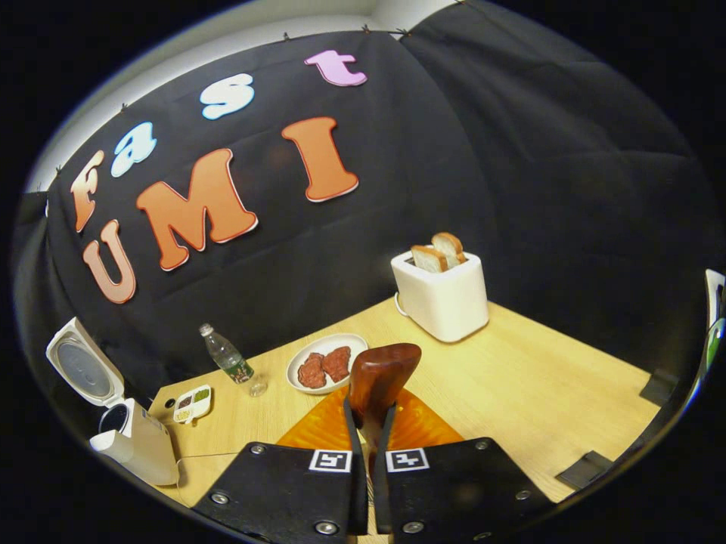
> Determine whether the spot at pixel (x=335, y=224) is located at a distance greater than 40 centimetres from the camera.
yes
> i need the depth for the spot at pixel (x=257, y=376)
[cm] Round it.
48 centimetres
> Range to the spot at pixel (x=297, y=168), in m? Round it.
0.63 metres
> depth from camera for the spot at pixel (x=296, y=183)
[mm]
640 millimetres
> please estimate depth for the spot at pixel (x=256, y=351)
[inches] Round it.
29 inches
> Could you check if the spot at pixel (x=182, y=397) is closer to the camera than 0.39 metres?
no
